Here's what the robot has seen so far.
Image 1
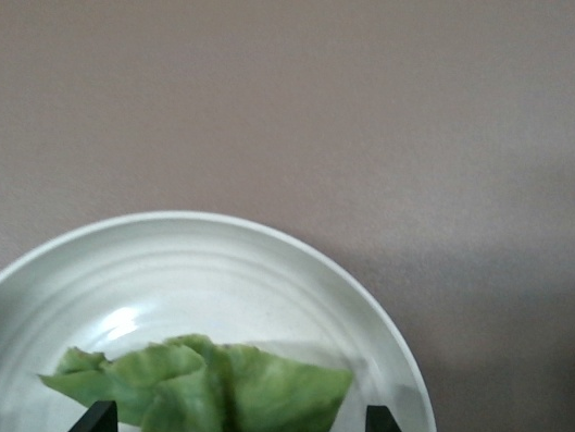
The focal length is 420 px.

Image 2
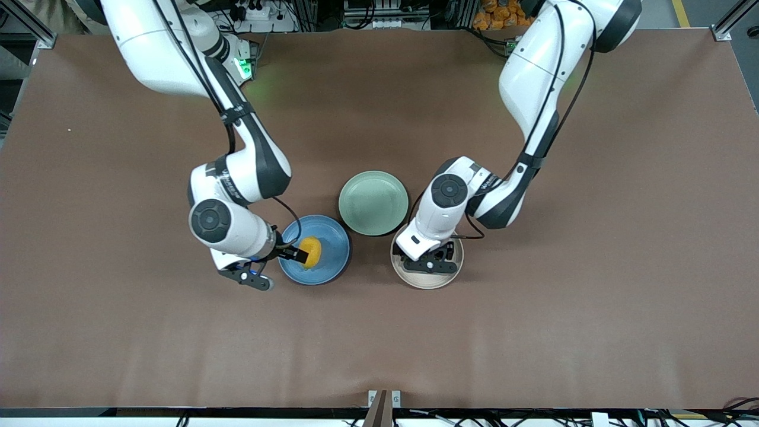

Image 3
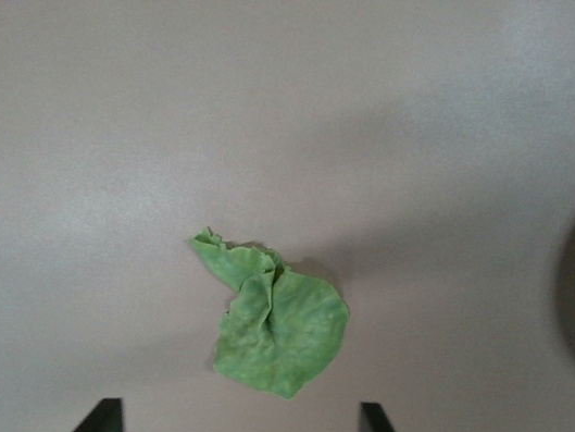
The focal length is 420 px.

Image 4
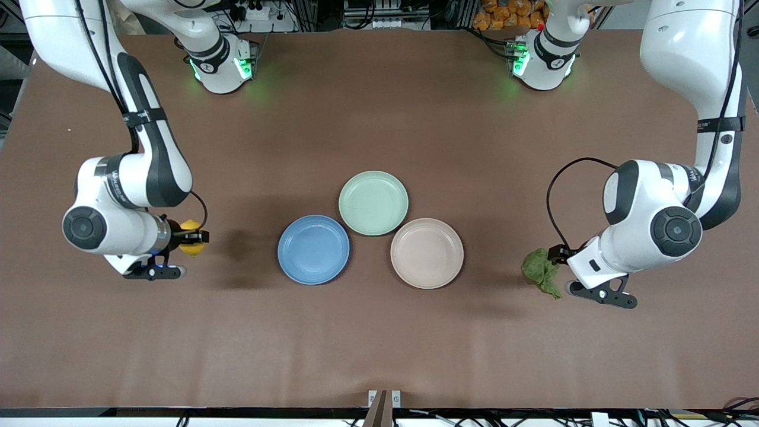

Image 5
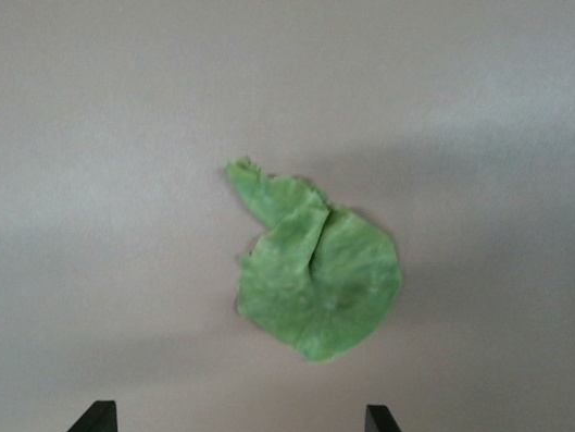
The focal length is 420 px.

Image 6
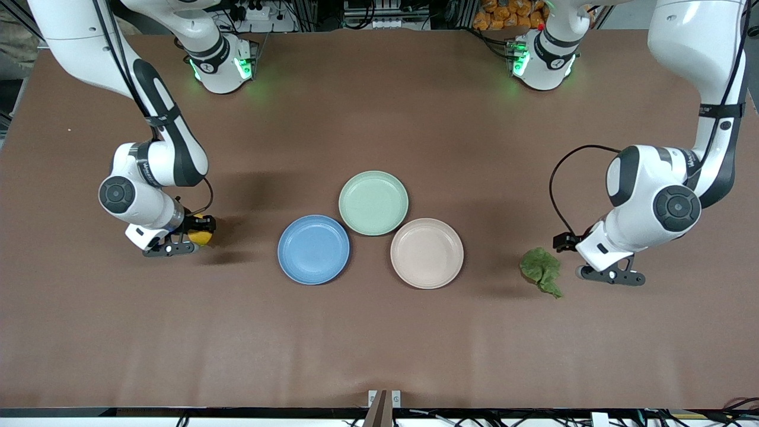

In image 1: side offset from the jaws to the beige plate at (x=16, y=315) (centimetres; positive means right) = -9
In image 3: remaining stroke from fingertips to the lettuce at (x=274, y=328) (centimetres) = 15
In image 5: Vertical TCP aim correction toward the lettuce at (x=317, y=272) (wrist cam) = up
